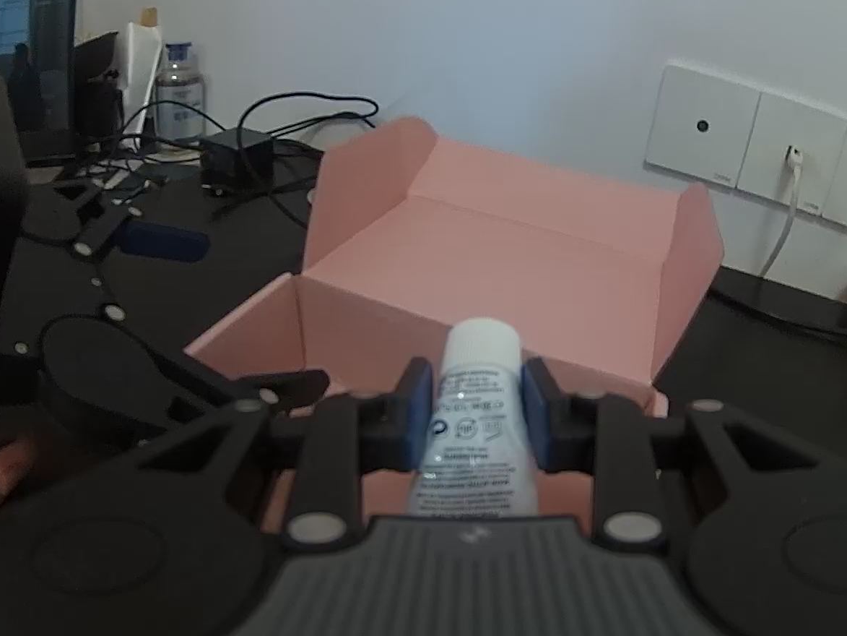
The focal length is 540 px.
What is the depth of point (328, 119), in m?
0.568
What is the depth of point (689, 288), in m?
0.210
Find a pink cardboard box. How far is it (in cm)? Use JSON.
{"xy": [430, 232], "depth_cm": 29.1}
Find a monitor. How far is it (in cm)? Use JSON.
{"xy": [41, 16], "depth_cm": 42.6}
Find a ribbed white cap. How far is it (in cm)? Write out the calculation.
Position in the image: (474, 340)
Edge pixels: (446, 345), (521, 346)
Span in pixels = sqrt((521 - 446)**2 + (346 - 345)**2) = 75 px
Real span ~ 2.1 cm
Distance = focal length * real span / span in pixels = 540 * 2.1 / 75 = 15.1 cm
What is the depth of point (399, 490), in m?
0.199
